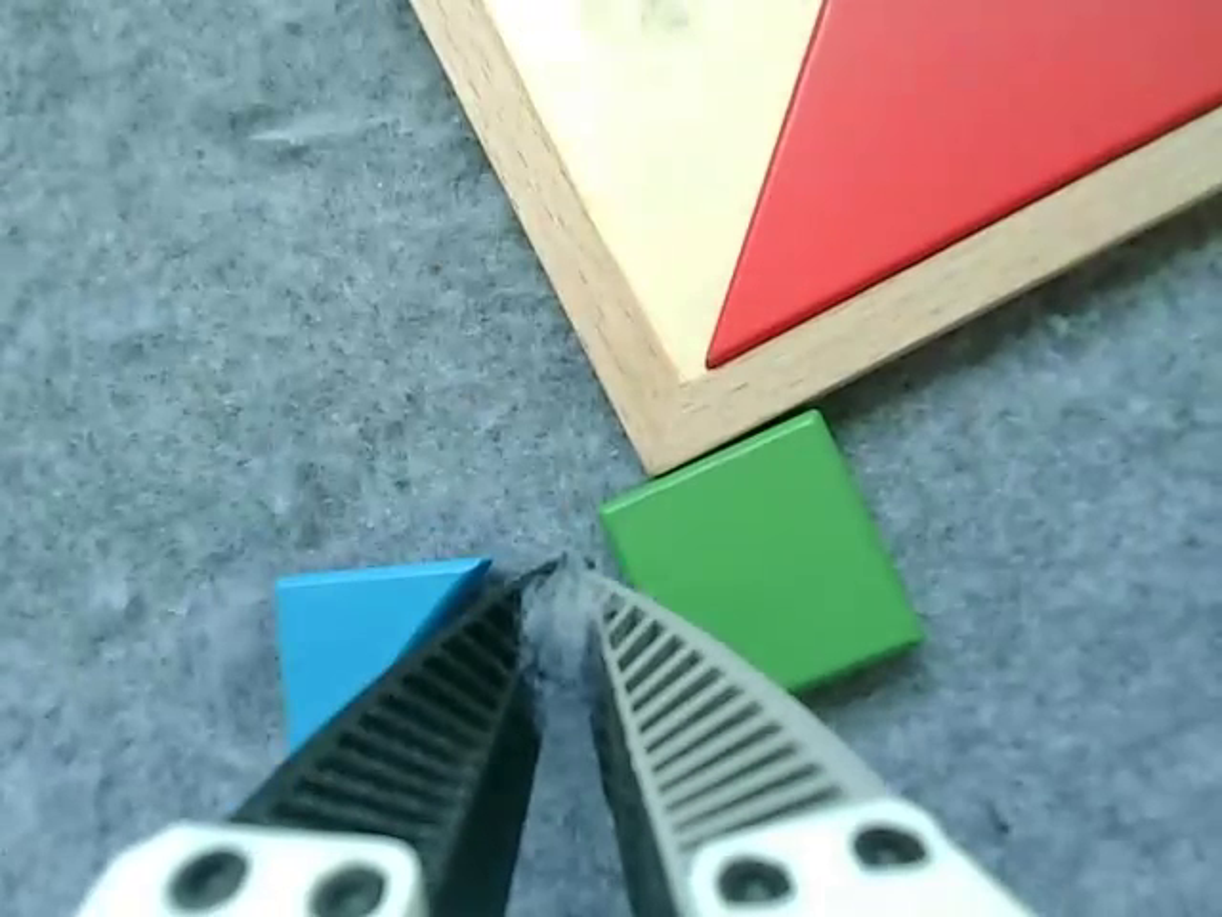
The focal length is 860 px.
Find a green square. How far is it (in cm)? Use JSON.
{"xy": [757, 543], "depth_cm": 12.1}
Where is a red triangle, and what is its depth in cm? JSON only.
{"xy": [940, 115], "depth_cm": 12.1}
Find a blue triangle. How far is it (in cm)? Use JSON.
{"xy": [346, 621], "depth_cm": 13.1}
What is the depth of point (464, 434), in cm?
13.8
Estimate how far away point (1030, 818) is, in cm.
12.2
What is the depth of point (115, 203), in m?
0.152
